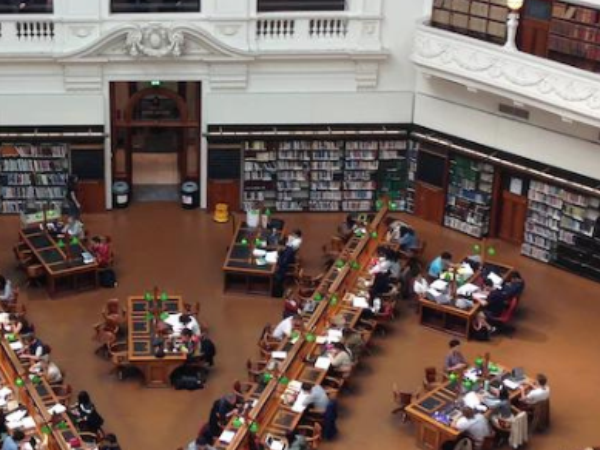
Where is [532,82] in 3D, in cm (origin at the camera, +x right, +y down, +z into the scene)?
(392, -244, 2196)

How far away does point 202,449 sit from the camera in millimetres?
17469

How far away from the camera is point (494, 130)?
23.7m

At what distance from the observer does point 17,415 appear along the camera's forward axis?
17775mm

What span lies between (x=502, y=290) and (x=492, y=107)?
3806 mm

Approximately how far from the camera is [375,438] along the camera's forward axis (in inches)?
753

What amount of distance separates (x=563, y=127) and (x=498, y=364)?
179 inches

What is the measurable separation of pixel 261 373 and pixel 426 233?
667 cm

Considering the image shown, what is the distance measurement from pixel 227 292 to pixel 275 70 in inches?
175

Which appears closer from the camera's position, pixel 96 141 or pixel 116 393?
pixel 116 393

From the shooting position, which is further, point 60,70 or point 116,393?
point 60,70

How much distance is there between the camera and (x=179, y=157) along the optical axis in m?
25.3

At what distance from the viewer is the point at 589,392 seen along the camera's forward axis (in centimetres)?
2058

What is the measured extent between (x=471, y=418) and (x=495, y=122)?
6.87m

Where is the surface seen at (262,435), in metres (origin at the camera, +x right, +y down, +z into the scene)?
(-0.53, 2.95, 17.96)

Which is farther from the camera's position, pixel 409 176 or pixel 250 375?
pixel 409 176

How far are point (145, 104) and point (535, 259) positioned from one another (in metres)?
8.49

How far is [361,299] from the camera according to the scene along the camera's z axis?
2114 cm

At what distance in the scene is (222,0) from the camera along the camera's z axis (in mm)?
23276

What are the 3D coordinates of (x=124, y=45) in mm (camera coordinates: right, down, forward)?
(-3251, -3333, 23156)

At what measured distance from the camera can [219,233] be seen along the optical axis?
24.6 metres
